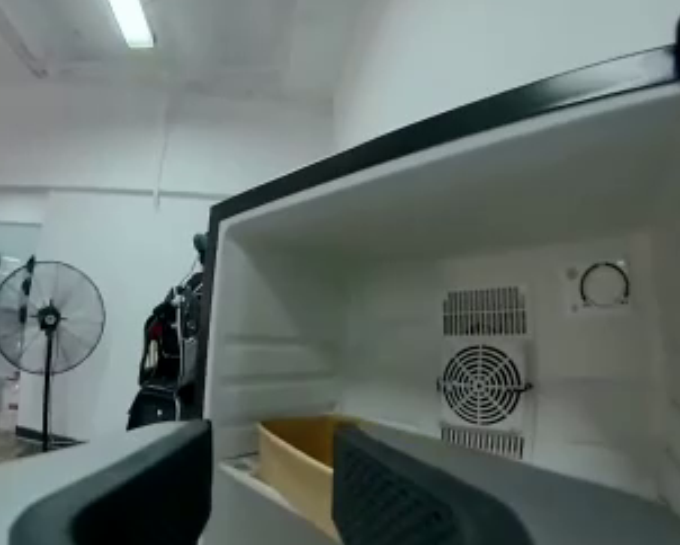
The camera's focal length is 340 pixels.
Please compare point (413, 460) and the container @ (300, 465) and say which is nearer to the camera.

point (413, 460)

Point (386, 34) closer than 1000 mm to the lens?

no

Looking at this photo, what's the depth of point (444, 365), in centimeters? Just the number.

37.4

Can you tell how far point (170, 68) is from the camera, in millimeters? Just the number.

2376

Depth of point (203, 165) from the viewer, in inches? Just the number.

100.3

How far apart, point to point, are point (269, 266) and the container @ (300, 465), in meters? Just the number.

0.202

